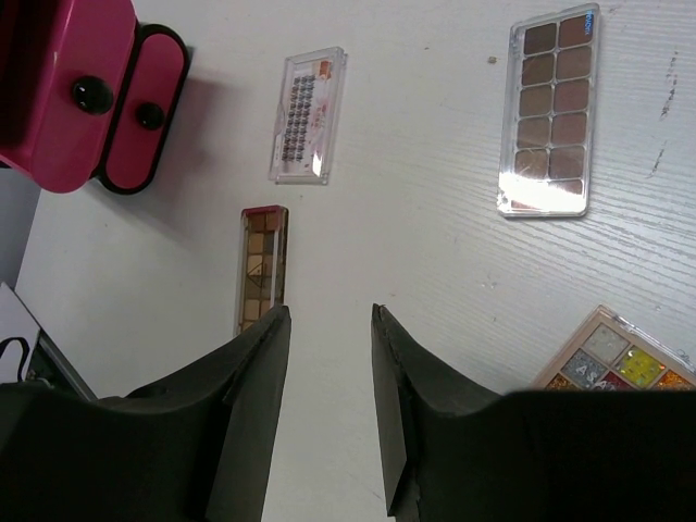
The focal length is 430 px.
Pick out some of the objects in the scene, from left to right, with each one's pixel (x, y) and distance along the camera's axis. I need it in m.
1. pink storage box: [88, 90]; 0.355 m
2. brown eyeshadow palette: [264, 230]; 0.402 m
3. glitter eyeshadow palette: [307, 121]; 0.388 m
4. glitter eyeshadow palette: [548, 123]; 0.270 m
5. brown eyeshadow palette: [607, 352]; 0.241 m

